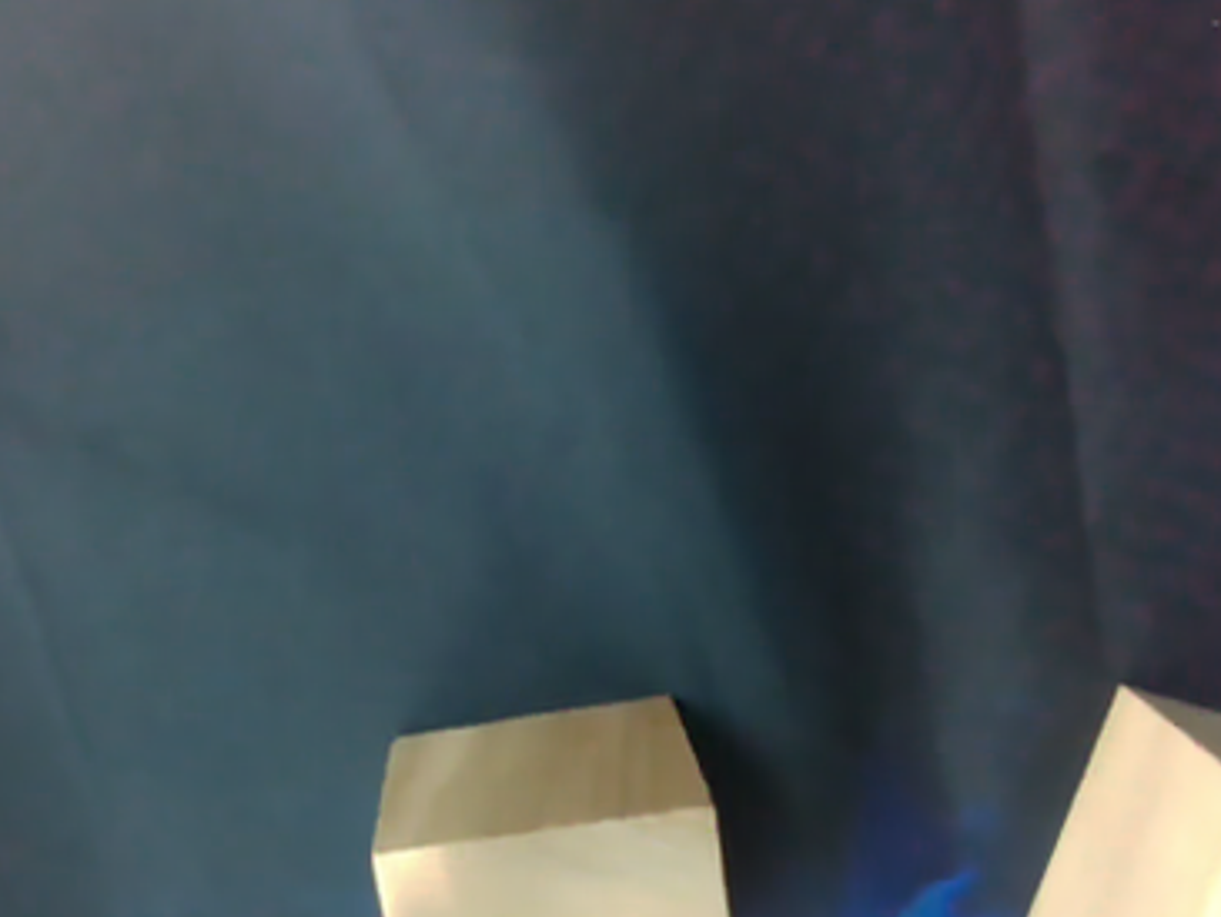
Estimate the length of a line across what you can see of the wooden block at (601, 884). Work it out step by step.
Actual span ≈ 5.8 cm
Edges: (387, 914), (722, 868)
Apparent span = √((722 - 387)² + (914 - 868)²) = 338 px
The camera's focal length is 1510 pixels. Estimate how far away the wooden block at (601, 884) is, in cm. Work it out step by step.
Distance = focal length · actual span / apparent span = 1510 · 5.8 / 338 = 25.9 cm
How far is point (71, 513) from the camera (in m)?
0.307
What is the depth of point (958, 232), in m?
0.289
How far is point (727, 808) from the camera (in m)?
0.316
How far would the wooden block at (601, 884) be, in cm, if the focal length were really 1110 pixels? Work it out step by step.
Distance = focal length · actual span / apparent span = 1110 · 5.8 / 338 = 19.0 cm
